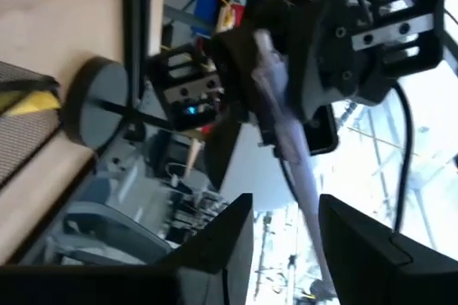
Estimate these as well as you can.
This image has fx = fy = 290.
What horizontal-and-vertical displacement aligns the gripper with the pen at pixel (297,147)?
Right: 7 mm / up: 14 mm
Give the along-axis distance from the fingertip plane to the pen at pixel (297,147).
Roughly 24 mm
